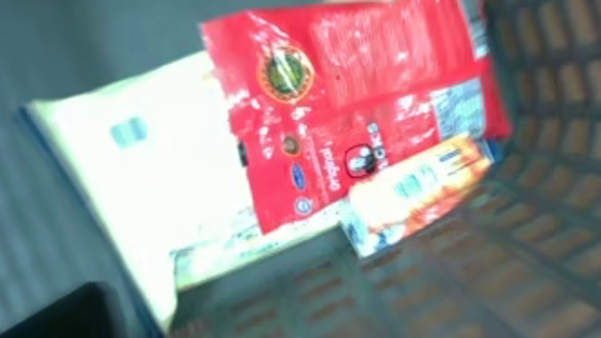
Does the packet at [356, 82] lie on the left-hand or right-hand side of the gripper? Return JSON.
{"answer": "left"}
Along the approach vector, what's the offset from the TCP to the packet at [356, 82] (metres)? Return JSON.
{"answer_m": 0.213}
